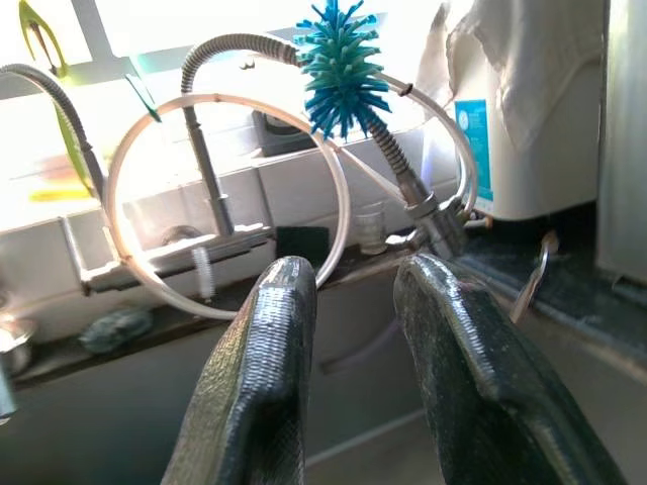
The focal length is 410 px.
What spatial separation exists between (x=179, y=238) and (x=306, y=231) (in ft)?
0.46

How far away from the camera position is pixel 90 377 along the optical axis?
385 mm

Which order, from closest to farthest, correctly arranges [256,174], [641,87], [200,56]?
[641,87], [200,56], [256,174]

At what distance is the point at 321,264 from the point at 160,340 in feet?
0.61

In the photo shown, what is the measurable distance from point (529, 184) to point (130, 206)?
39.7cm

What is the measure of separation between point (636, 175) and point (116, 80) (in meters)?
0.46

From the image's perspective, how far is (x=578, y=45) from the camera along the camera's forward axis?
32.7 centimetres

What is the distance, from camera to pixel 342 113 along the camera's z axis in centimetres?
26.2

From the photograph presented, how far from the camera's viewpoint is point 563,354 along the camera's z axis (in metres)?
0.29

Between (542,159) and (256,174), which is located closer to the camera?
(542,159)

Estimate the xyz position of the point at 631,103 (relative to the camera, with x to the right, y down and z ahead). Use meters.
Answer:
(0.204, -0.092, 0.267)

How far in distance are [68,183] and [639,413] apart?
533 millimetres

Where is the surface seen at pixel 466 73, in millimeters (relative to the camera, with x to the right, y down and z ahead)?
(136, -164, 389)

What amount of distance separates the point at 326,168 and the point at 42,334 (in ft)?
1.15

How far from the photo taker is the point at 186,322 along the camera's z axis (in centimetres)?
40.6

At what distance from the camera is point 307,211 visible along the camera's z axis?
47.3cm

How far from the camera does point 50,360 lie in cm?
38.4

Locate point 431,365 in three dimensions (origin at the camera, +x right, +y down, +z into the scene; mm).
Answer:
(20, 24, 78)

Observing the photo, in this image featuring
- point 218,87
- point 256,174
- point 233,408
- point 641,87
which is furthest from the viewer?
point 256,174

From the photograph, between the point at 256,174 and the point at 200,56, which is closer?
the point at 200,56

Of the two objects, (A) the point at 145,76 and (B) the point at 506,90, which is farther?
(A) the point at 145,76

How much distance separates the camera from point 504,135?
1.207 ft

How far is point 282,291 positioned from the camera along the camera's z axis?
7.4cm
